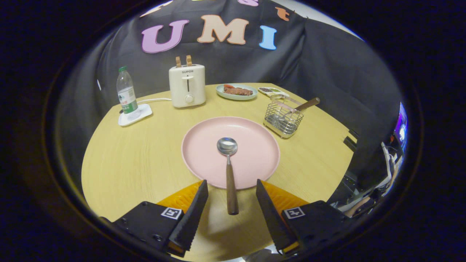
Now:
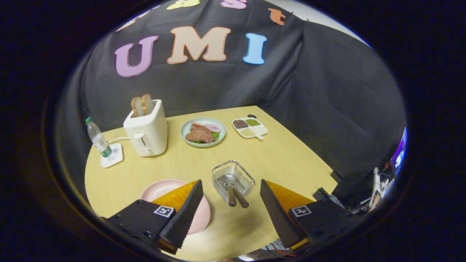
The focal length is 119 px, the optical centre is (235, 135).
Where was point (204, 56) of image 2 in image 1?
[228, 39]
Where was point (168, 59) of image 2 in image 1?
[198, 39]
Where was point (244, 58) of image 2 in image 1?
[260, 44]
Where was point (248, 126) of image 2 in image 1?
[272, 91]
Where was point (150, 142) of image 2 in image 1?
[195, 88]
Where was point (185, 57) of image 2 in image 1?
[213, 38]
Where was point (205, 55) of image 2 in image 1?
[229, 39]
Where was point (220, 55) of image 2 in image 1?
[240, 40]
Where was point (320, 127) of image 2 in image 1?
[327, 104]
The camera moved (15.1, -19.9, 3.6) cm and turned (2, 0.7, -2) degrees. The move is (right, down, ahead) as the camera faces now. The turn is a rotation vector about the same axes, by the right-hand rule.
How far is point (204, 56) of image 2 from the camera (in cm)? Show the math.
Same point in image 1: (228, 39)
Lens distortion: too large to triangulate
Estimated depth ≈ 52.2 cm
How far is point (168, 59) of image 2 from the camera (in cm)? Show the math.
Same point in image 1: (198, 39)
Lens distortion: too large to triangulate
Estimated depth ≈ 44.2 cm
